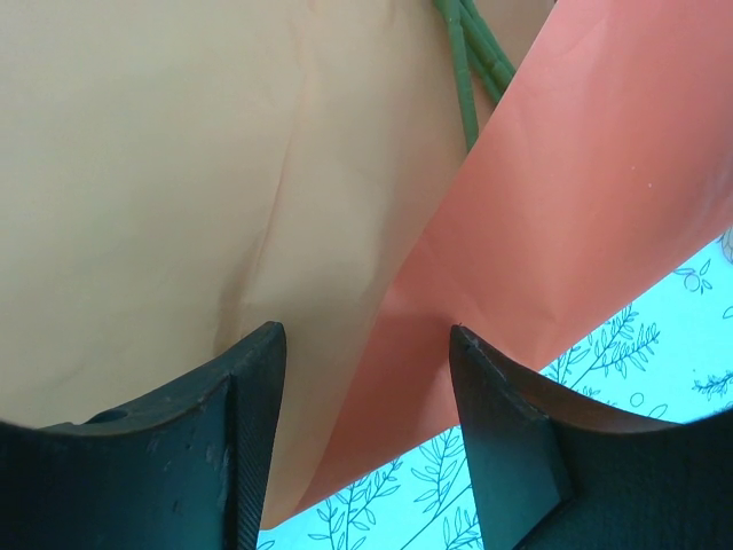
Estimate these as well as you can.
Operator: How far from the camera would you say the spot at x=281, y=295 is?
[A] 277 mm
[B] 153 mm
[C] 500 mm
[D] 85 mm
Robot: B
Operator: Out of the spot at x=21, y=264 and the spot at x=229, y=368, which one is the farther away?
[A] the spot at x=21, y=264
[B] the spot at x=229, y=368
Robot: A
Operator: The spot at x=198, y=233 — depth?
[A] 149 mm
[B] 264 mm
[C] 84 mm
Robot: A
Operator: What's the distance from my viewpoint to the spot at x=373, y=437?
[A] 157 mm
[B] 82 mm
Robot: A
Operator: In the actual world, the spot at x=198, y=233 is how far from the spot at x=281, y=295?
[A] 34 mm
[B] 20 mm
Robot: A
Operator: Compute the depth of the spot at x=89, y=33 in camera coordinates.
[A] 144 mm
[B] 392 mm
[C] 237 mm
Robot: A
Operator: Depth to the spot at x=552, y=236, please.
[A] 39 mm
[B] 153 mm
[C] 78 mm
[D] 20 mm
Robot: B
